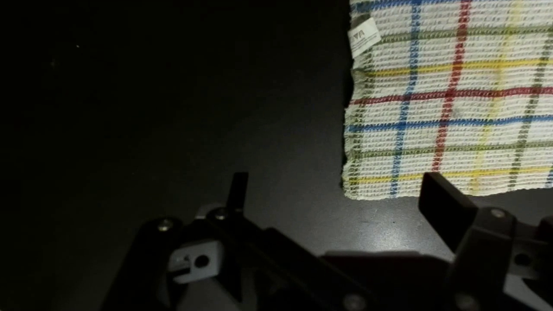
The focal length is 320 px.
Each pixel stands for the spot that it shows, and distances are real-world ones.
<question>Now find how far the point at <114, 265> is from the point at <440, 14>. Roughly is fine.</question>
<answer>43cm</answer>
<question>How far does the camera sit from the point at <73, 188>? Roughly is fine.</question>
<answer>33cm</answer>
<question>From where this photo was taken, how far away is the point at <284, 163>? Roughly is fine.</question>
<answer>33cm</answer>
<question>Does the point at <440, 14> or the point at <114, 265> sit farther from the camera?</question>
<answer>the point at <114, 265></answer>
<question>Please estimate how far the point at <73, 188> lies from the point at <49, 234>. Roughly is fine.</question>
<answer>7cm</answer>
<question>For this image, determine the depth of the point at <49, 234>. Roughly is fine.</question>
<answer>35cm</answer>
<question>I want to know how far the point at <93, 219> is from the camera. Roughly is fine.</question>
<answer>35cm</answer>
